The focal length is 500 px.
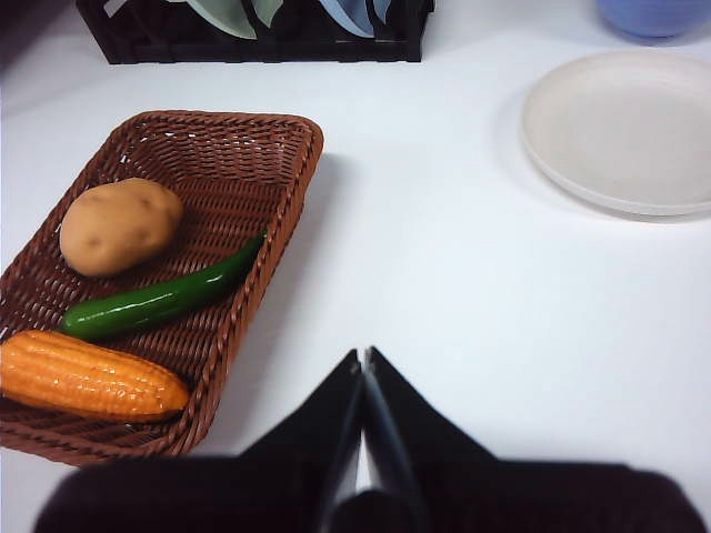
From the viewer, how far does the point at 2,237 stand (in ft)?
1.51

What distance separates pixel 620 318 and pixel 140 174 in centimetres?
39.8

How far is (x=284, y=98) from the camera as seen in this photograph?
0.54 metres

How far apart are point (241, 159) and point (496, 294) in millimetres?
243

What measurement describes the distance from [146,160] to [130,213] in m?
0.11

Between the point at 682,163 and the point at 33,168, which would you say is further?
the point at 33,168

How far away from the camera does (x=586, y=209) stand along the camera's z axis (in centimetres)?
39.5

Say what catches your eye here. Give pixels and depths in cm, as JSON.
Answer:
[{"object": "black dish rack", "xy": [260, 39], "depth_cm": 56.4}, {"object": "pale plate", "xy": [622, 128], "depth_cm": 43.7}, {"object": "basket", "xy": [291, 193], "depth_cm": 36.0}, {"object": "potato", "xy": [120, 223], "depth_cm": 35.1}, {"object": "cucumber", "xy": [156, 299], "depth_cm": 34.2}, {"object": "corn", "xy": [90, 379], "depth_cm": 29.4}]

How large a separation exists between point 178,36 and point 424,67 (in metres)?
0.30

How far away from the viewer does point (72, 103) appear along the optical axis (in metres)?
0.58

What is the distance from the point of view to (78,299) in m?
0.38

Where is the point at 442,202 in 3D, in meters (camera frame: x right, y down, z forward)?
(0.066, -0.053, 0.421)

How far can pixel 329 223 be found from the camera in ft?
1.38

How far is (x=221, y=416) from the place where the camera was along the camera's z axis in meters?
0.33

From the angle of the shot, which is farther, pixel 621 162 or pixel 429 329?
pixel 621 162

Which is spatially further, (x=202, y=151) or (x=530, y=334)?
(x=202, y=151)

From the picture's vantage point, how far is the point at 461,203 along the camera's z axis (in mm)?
417

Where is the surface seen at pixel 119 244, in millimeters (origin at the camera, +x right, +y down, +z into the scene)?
(-171, -14, 351)
